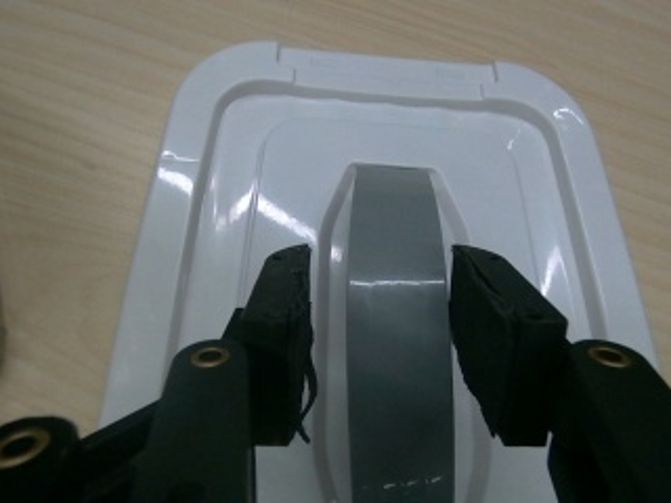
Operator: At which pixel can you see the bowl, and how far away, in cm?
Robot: I'd need a view that shows the bowl, and this one doesn't.
Operator: Estimate the depth separation of point (330, 168) relative to point (74, 353). Answer in a sentence.
Robot: From the viewpoint, point (330, 168) is farther than point (74, 353) by approximately 3.4 cm.
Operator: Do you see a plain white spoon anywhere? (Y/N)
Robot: N
Operator: For point (420, 275) and point (45, 156), which is farther from the camera? Answer in a sentence.
Robot: Comparing how far point (420, 275) and point (45, 156) are from the camera, the farther is point (45, 156).
Operator: Find which of point (590, 175) and the grey handle strip at (395, 346) lies farther from the camera. Answer in a sentence.
Robot: Of point (590, 175) and the grey handle strip at (395, 346), the one with the larger depth is point (590, 175).
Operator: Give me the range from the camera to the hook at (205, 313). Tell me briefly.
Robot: No hook in view, so I can't say.
Operator: Estimate how far from the lens the white lid at (214, 189) is. Answer in a sentence.
Robot: Along the camera's viewing axis, the white lid at (214, 189) is 16.8 cm out.
